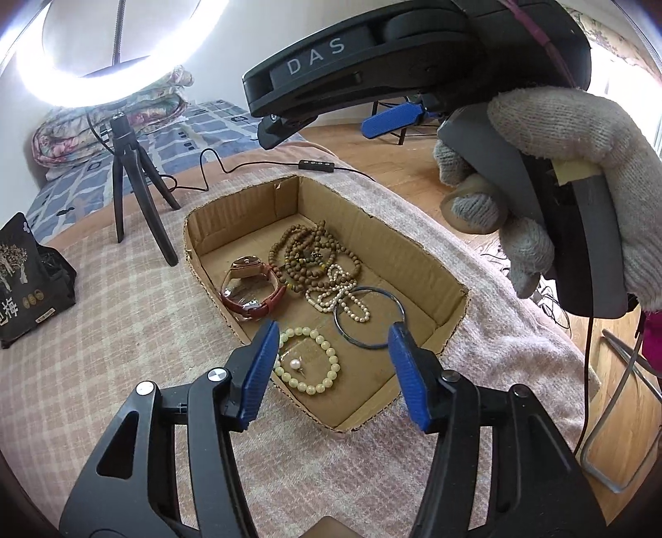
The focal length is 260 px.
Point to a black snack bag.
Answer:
(29, 277)

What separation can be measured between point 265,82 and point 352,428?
0.169 m

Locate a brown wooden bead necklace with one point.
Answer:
[308,255]

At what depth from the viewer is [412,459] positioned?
154 mm

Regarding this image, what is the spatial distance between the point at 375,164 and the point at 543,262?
54.42 inches

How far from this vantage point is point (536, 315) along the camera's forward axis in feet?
0.899

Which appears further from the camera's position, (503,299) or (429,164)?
(429,164)

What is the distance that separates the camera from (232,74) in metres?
1.161

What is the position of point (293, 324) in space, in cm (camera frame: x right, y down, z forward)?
(-3.6, 6.0, 23.5)

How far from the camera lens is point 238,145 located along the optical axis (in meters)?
0.596

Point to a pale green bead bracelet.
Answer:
(308, 360)

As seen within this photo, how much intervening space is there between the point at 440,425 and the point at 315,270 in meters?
0.231

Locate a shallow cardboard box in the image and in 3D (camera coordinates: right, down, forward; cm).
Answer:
[389, 232], at (6.0, -3.0, 25.8)

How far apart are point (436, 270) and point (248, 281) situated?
0.626 feet

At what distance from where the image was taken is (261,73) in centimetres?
7.1

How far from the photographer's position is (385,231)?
0.262 meters

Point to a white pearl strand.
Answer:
[335,292]

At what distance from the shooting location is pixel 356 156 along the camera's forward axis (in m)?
1.385

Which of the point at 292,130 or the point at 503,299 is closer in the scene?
the point at 292,130

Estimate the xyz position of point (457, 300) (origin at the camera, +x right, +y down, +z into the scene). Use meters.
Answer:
(0.116, 0.036, 0.213)

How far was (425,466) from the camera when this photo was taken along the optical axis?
0.487ft

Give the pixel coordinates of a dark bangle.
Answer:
(368, 315)

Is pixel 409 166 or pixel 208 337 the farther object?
pixel 409 166
